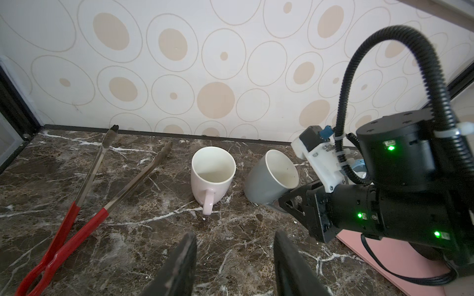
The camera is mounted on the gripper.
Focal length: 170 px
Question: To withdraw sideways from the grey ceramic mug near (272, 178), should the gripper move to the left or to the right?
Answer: left

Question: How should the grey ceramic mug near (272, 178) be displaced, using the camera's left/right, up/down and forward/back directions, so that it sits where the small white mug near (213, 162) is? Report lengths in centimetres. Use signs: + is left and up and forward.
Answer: 10.9, 2.1, 4.3

